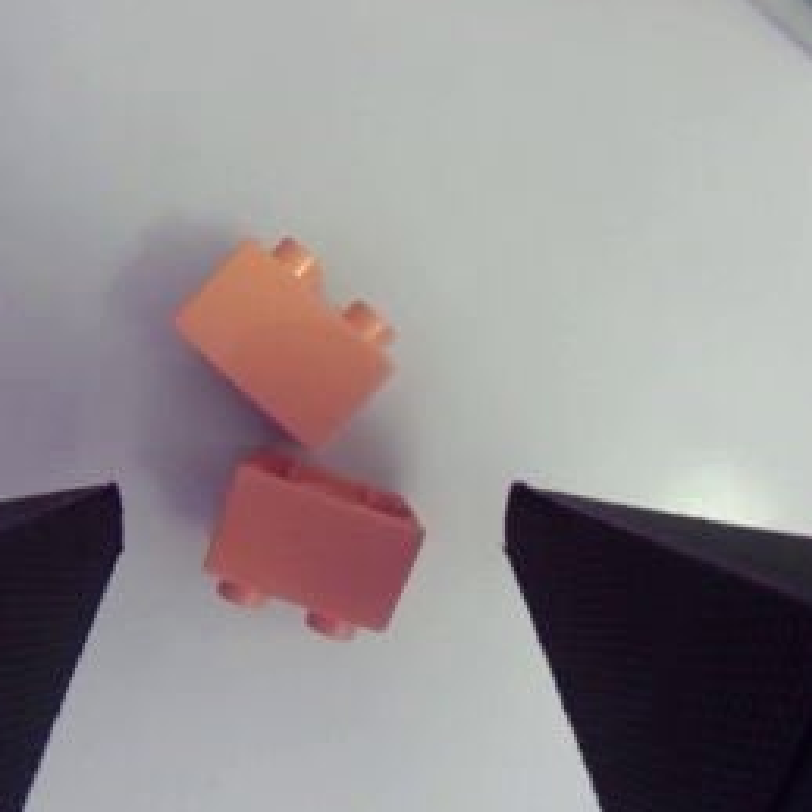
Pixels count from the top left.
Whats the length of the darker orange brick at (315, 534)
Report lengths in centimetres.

3.1 cm

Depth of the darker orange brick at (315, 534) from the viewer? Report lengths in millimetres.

108 mm

